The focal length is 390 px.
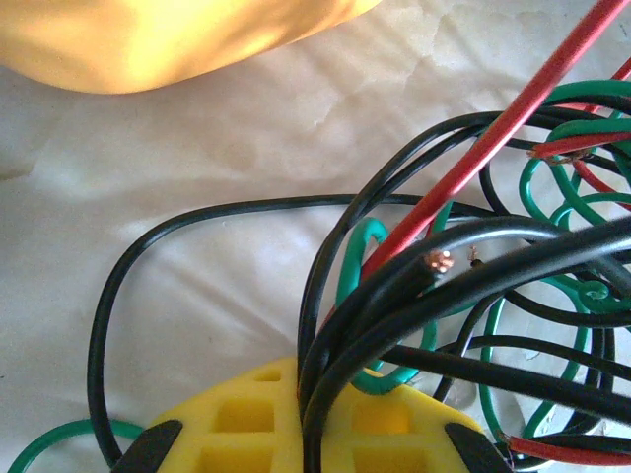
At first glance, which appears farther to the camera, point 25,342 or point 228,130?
point 228,130

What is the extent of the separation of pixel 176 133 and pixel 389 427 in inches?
3.64

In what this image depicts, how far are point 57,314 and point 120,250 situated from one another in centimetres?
2.1

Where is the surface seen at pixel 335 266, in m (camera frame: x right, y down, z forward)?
(0.008, 0.008, 0.113)

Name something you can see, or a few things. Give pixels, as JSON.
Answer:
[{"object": "green cable", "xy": [344, 270]}]

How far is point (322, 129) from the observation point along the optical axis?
12.3cm

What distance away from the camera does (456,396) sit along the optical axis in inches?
4.47

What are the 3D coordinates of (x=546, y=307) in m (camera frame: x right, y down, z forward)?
(0.068, 0.020, 0.110)

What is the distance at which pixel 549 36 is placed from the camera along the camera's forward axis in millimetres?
163

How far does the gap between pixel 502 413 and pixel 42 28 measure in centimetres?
15.0

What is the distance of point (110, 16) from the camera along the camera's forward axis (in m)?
0.07

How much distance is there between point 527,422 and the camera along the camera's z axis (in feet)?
0.39

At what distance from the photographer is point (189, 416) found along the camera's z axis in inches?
2.59

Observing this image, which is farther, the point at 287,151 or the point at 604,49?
the point at 604,49

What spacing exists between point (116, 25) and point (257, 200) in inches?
2.06

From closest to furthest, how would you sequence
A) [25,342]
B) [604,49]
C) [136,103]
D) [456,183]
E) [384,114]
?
1. [456,183]
2. [25,342]
3. [136,103]
4. [384,114]
5. [604,49]

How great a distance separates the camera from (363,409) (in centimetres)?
7.3

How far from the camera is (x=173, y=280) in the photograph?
10.1 cm
